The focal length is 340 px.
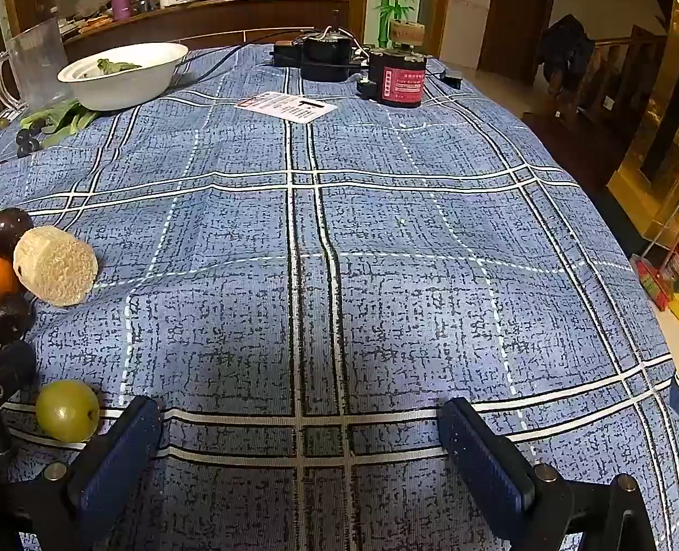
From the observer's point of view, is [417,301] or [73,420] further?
[417,301]

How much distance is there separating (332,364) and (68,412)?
0.324ft

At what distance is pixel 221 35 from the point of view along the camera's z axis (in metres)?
0.775

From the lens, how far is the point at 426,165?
22.6cm

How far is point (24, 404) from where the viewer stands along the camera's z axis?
89 mm

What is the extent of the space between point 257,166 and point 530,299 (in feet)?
0.587

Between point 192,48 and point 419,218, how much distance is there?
3.330 feet

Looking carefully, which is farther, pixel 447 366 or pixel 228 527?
pixel 447 366

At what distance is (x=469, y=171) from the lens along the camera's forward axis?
22.2 cm

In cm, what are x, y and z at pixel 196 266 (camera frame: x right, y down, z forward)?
(-6.5, -0.5, 14.5)

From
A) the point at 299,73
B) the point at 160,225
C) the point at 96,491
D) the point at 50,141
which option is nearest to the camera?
the point at 96,491

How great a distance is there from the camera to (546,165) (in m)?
0.222

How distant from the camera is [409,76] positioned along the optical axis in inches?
11.02

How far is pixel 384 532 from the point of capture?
0.275 feet

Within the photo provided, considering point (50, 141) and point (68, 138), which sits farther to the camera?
point (50, 141)

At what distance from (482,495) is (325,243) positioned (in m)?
0.127

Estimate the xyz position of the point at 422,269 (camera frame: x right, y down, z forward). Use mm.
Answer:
(37, -3, 148)

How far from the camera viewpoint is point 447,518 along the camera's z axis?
0.285ft

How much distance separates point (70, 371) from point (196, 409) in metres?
0.063

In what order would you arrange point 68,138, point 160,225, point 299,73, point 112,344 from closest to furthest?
point 112,344
point 160,225
point 68,138
point 299,73

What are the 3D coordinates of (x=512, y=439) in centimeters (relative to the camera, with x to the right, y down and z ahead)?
(6.7, 5.9, 10.3)

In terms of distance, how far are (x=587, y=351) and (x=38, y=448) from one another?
0.249 metres

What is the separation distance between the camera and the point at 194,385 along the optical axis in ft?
0.362
